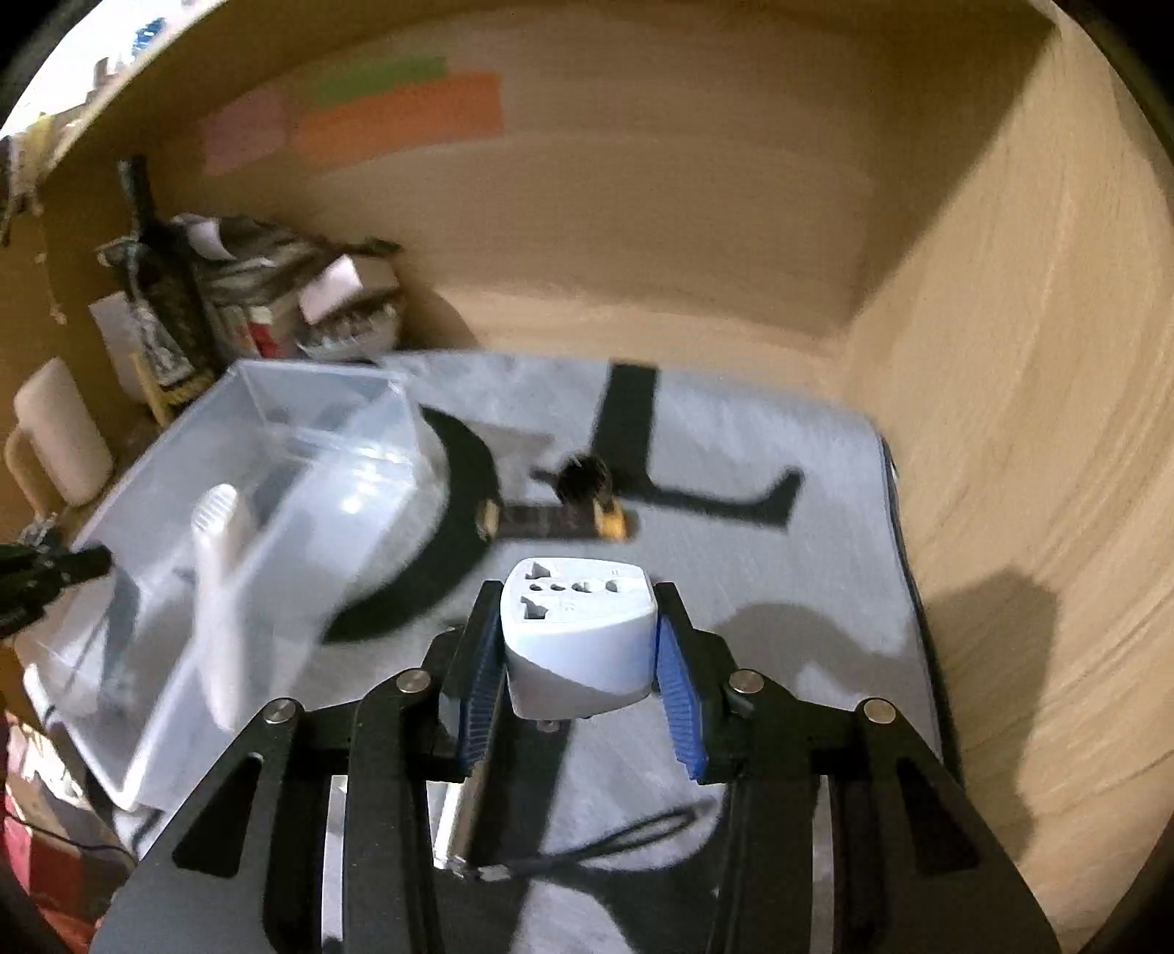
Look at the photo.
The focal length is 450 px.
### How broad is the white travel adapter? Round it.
4cm

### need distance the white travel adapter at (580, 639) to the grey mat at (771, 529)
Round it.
20cm

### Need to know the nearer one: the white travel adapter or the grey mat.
the white travel adapter

